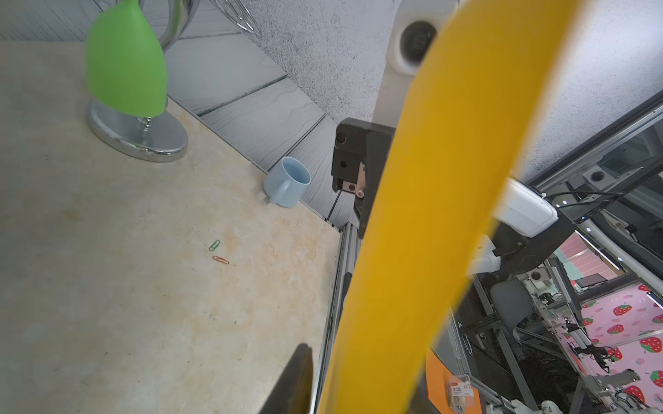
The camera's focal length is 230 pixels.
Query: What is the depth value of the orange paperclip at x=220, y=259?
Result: Around 41.2 centimeters.
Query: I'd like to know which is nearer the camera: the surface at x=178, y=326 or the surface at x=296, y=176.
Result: The surface at x=178, y=326.
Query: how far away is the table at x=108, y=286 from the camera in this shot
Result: Around 29.1 centimeters.
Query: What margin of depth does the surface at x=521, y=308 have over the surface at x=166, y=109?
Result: Around 106.3 centimeters.
